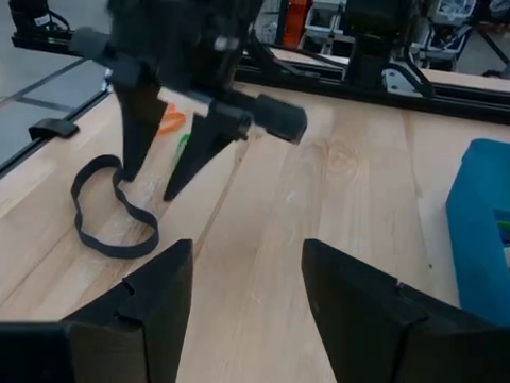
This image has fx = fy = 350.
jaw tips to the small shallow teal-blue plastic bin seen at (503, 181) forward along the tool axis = 21.7 centimeters
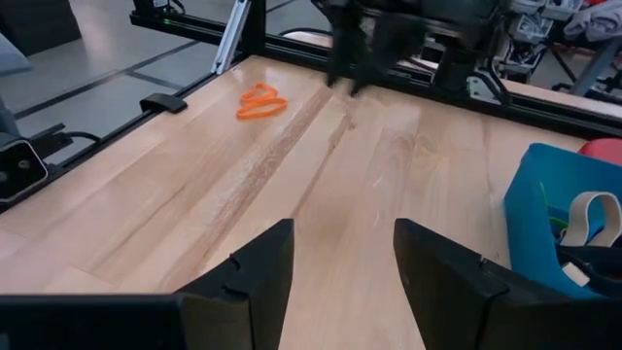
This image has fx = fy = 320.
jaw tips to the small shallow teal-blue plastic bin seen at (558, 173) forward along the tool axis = 21.8 centimeters
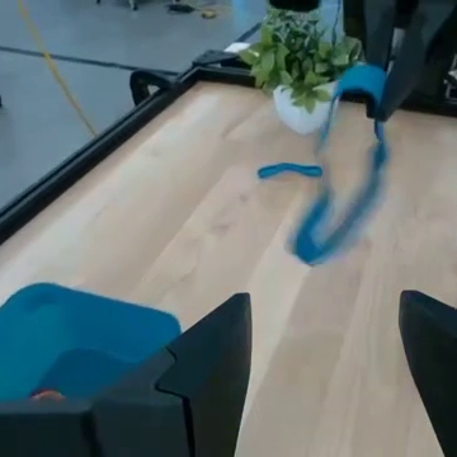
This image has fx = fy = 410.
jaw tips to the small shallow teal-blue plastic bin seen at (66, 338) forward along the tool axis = 16.6 centimeters
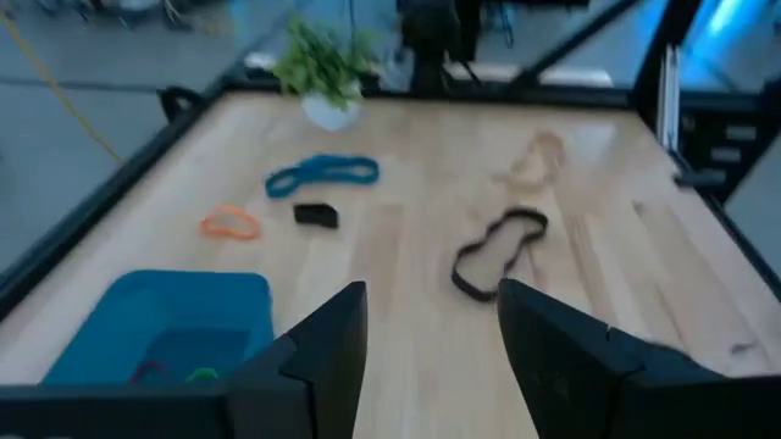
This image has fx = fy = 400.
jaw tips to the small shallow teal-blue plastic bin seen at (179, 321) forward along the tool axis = 19.7 centimeters
